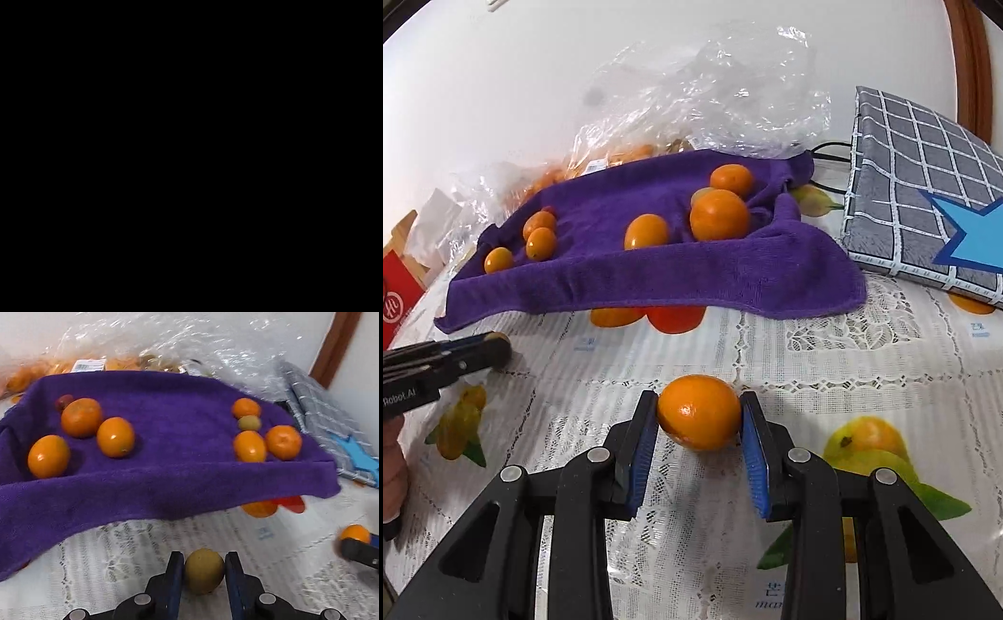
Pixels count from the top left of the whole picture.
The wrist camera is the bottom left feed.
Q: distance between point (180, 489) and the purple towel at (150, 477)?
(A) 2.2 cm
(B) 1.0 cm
(A) 2.2 cm

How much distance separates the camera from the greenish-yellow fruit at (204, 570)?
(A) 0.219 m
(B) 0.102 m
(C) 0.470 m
(B) 0.102 m

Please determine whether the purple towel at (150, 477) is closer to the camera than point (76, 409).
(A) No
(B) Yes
(B) Yes

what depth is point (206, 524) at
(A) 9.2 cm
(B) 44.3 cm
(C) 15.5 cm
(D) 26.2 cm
(C) 15.5 cm

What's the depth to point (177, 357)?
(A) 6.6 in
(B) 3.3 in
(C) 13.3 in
(C) 13.3 in

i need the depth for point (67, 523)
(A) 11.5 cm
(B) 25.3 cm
(A) 11.5 cm

